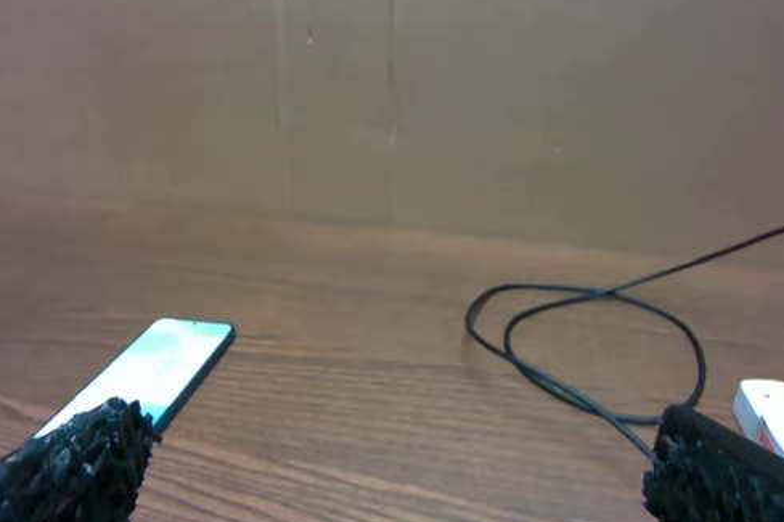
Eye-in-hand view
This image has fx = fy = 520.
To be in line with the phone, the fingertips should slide 7.3 in to the left.
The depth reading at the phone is 15.0 in.
